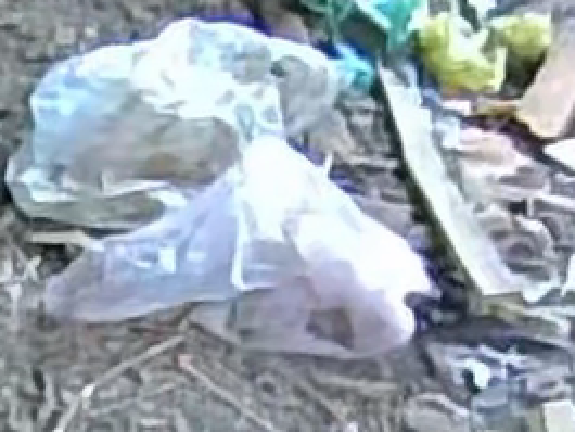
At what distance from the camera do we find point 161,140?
4.973 ft

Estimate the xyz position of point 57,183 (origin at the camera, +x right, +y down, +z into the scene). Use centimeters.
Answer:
(-22.0, -3.1, 147.1)

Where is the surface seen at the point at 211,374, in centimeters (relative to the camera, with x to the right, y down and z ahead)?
(-6.3, 13.0, 128.6)

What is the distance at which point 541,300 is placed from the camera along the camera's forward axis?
1393mm

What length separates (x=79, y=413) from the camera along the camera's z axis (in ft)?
3.999

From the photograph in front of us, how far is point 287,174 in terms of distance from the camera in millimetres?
1400

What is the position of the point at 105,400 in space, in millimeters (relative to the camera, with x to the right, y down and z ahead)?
(-146, 147, 1237)

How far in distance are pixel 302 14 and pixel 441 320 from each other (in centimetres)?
56.7

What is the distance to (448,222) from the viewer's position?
56.76 inches

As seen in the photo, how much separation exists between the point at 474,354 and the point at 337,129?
16.14 inches

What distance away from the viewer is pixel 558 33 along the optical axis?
6.078ft

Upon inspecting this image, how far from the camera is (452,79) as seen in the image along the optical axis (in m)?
1.788

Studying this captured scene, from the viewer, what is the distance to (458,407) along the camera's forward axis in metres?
1.266

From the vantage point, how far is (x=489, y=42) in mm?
1815
